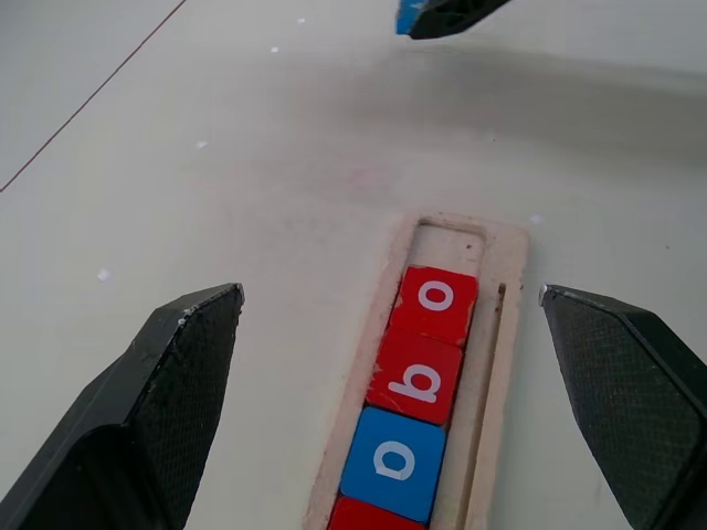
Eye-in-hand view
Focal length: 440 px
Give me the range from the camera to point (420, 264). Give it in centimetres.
Roughly 19.7 cm
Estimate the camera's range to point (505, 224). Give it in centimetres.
Roughly 20.1 cm
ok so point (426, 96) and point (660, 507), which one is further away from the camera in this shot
Point (426, 96)
